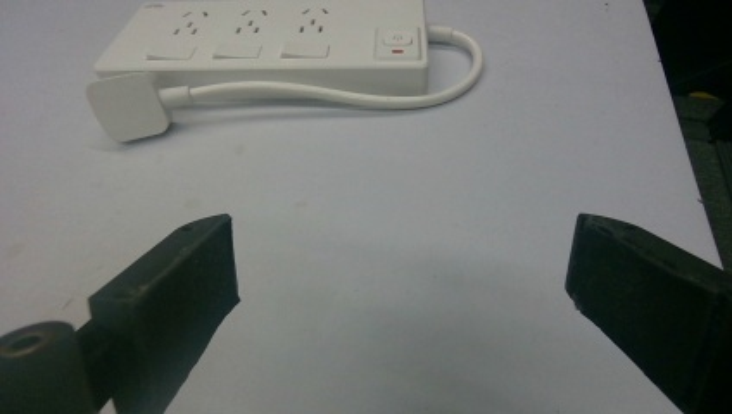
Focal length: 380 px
Q1. Where in the image do you see the strip, and how far from the camera (in millimeters)?
A1. 259,43, 244 mm

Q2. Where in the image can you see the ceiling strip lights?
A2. I can't spot any ceiling strip lights.

Q3. depth from camera for the plug at pixel 128,106
(Unit: millimeters)
A3. 216 mm

